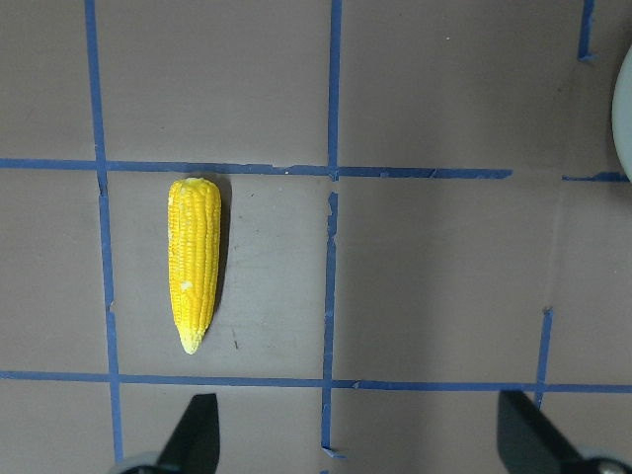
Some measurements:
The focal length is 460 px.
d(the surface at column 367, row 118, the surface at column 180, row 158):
0.19 m
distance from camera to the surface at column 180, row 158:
0.47 m
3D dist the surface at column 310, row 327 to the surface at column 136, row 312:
0.19 m
